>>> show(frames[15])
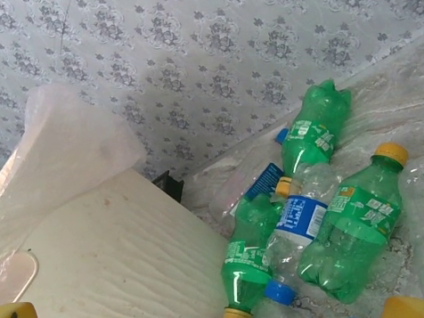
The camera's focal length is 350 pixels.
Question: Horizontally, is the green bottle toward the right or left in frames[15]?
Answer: Right.

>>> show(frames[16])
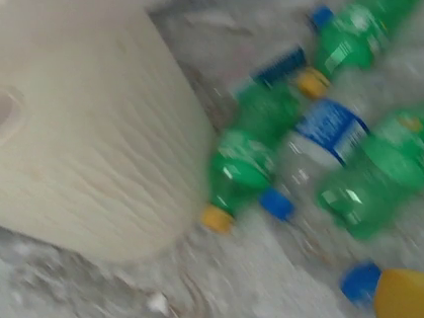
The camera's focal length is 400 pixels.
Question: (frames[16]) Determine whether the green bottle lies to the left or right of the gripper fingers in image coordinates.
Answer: Right.

